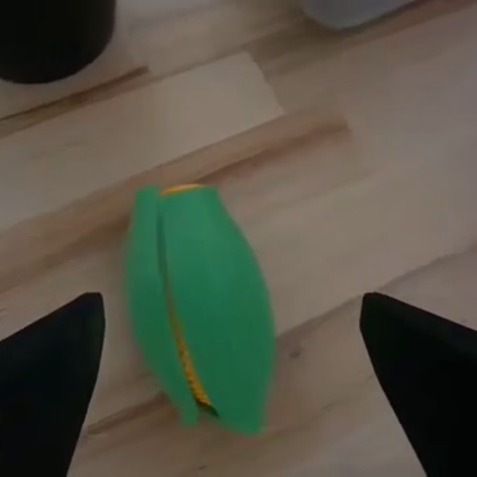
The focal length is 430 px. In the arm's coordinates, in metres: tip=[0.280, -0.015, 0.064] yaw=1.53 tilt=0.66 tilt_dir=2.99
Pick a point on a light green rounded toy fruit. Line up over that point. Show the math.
Light green rounded toy fruit: pixel (200, 313)
Going straight down, the gripper lands at: (218, 331)
Offset right in the image ≈ -0.006 m
Offset up in the image ≈ 0.006 m
Image right, in the arm's axes = (cos(yaw), sin(yaw)) = (cos(1.53), sin(1.53)) = (0.041, 0.999)
Image up, in the arm's axes = (-sin(yaw), cos(yaw)) = (-0.999, 0.041)
Move = offset right × image right + offset up × image up = -0.006 × (0.041, 0.999) + 0.006 × (-0.999, 0.041) = (-0.006, -0.006) m
Goal = tip + move = (0.280, -0.015) + (-0.006, -0.006) = (0.274, -0.021) m
Distance to move = √((-0.006)² + (-0.006)²) = 0.008 m
Lined up to begin with (within 0.02 m)? 0.008 < 0.02, so yes
